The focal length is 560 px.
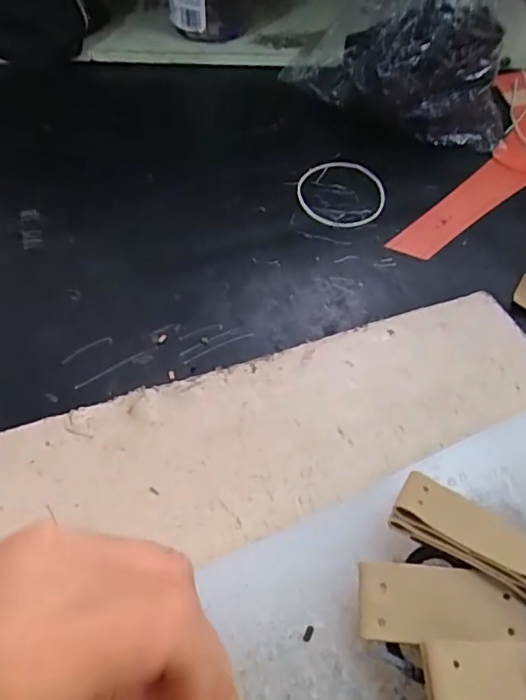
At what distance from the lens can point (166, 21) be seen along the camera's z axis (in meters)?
0.599

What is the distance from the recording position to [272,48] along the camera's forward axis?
1.894 ft

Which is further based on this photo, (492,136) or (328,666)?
(492,136)

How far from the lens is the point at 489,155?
0.474m

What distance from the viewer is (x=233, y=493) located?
0.850 ft

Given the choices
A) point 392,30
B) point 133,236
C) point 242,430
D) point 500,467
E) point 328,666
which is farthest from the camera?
point 392,30

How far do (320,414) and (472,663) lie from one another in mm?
131

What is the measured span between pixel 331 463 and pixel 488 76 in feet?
1.195

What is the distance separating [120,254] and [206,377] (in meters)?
0.141

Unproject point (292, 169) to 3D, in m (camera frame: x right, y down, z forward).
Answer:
(0.024, -0.148, 0.456)

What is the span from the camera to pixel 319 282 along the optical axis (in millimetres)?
375

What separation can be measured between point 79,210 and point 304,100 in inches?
8.94

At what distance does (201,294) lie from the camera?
37.0 centimetres

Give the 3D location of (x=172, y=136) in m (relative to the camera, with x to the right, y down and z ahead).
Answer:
(-0.106, -0.249, 0.649)

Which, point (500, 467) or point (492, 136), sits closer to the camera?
point (500, 467)

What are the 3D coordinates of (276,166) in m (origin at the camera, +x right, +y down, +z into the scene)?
(0.011, -0.155, 0.469)

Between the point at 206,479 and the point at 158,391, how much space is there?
56 mm

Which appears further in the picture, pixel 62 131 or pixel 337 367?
pixel 62 131

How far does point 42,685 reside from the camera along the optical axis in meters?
0.131

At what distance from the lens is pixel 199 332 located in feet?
1.146

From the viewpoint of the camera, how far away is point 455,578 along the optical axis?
206mm

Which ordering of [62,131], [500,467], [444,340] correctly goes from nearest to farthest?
[500,467], [444,340], [62,131]

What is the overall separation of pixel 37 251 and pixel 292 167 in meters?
0.211
